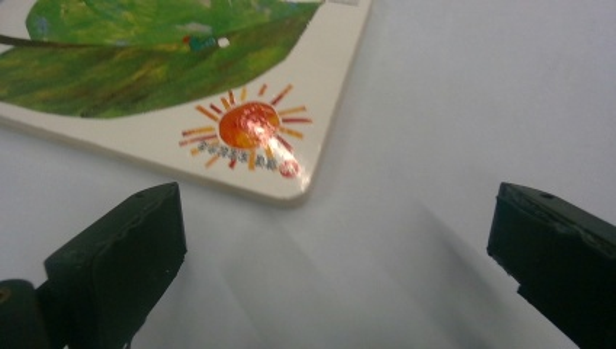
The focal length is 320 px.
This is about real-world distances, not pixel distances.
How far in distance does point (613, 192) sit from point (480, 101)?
59mm

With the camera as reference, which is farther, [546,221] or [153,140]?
[153,140]

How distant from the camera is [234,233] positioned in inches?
4.54

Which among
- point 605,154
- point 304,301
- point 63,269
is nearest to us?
point 63,269

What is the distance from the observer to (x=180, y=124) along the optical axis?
0.415 feet

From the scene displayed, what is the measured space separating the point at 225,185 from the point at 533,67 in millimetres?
149

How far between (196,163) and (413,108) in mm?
93

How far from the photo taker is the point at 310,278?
10.7cm

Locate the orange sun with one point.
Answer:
[247,131]

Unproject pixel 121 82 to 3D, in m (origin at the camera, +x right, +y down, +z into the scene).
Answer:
(-0.081, -0.040, 0.137)

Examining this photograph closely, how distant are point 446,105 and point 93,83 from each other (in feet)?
0.508

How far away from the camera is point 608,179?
120 mm

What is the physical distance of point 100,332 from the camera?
0.055 meters

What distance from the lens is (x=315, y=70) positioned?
0.460 feet

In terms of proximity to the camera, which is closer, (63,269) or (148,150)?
(63,269)

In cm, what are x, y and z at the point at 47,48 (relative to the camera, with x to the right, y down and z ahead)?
(-12.2, -5.9, 14.7)

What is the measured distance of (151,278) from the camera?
6.9 centimetres

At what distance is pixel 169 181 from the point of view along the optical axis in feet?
0.413
